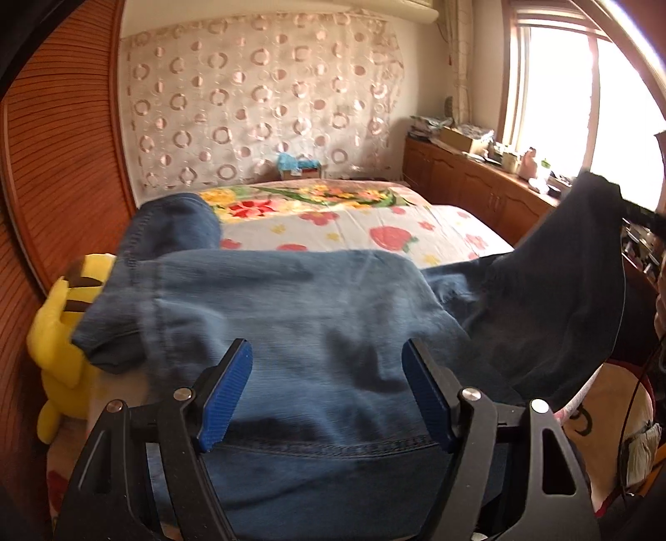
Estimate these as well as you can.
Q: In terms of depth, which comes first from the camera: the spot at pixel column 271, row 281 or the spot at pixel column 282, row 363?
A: It looks like the spot at pixel column 282, row 363 is nearer.
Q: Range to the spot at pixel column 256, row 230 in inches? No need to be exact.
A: It's about 16in away.
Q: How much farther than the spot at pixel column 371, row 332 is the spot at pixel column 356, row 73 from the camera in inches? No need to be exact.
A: That's about 51in.
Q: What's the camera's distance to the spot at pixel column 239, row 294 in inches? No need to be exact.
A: Its depth is about 8in.
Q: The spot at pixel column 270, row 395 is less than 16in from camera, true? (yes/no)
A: yes
